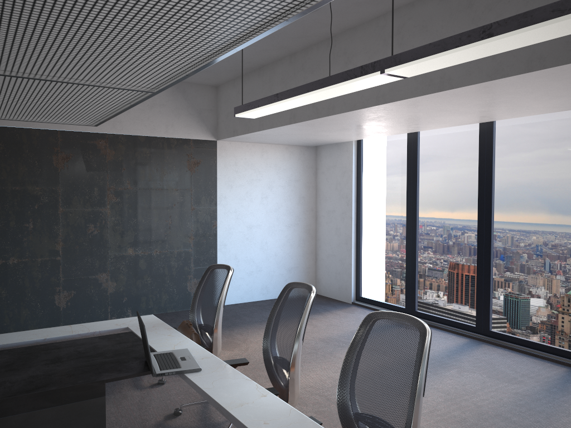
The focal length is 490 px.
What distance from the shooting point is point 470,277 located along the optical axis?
6035 mm

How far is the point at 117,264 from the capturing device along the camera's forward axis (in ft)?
22.3

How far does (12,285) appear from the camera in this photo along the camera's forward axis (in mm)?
6114

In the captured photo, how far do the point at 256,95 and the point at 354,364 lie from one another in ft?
15.6

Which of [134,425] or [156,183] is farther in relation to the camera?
[156,183]

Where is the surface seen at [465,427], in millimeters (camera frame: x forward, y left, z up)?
(3649, -1327, -1578)

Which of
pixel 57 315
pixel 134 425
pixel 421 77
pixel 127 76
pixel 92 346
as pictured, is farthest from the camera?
pixel 57 315

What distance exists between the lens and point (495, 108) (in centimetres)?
471

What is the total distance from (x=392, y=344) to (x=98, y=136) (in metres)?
5.56

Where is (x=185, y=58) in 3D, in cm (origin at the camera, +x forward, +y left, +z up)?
(218, 44, 69)

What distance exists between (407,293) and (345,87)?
4231 millimetres

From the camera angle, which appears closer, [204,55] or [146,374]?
[204,55]

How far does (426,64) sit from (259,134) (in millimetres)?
4082

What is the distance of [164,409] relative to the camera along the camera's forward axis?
2.23 metres

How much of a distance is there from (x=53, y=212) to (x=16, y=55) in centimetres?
462

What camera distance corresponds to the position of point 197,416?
216 cm

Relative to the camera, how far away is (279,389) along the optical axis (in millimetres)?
3053

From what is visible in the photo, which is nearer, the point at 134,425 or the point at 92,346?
the point at 134,425

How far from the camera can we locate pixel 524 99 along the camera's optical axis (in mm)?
4245

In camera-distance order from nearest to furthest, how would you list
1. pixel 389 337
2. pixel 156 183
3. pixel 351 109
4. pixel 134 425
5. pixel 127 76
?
pixel 134 425 < pixel 389 337 < pixel 127 76 < pixel 351 109 < pixel 156 183

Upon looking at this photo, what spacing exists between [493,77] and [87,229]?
5239 millimetres

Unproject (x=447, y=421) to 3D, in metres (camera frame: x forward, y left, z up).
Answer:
(3.76, -1.23, -1.57)

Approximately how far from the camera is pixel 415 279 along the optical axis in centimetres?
678
